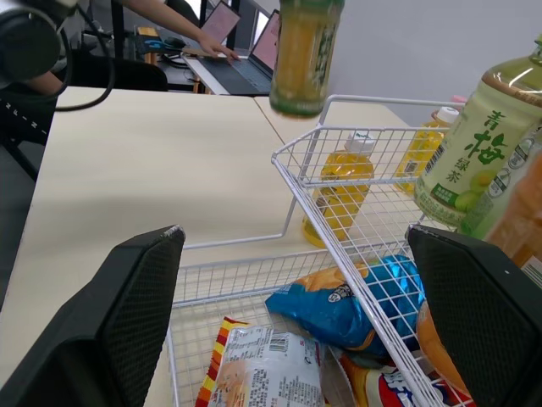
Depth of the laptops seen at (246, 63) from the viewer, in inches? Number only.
50.8
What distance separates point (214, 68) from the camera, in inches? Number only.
46.6
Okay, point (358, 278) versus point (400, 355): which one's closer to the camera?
point (400, 355)
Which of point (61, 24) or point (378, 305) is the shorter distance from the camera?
point (378, 305)
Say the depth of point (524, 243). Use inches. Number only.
5.3
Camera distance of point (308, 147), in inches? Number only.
10.1
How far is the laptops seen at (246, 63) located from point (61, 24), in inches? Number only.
42.6
